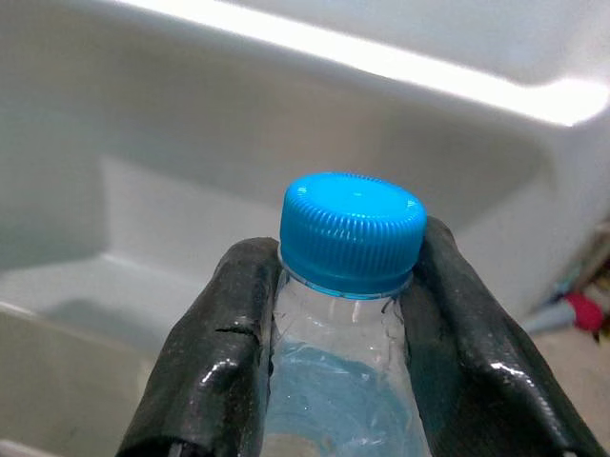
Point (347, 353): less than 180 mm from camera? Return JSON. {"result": true}
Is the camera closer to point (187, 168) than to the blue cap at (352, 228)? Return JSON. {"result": false}
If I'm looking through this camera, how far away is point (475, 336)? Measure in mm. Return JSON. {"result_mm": 60}
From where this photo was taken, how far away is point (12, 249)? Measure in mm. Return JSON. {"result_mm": 264}
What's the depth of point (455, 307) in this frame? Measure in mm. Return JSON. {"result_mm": 64}
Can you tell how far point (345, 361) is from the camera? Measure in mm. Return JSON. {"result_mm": 79}
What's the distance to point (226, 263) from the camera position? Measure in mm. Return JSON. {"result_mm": 78}
